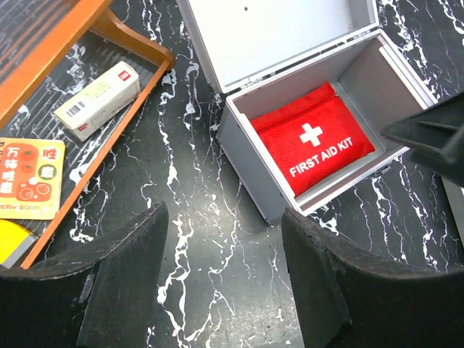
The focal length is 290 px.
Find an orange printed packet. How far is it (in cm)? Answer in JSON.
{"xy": [29, 177], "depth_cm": 36.2}
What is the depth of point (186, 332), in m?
0.36
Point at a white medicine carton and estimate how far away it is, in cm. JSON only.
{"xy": [98, 98], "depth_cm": 36.2}
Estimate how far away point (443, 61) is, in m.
0.55
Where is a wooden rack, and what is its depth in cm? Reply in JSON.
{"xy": [138, 43], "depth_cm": 42.3}
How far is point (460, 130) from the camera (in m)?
0.22
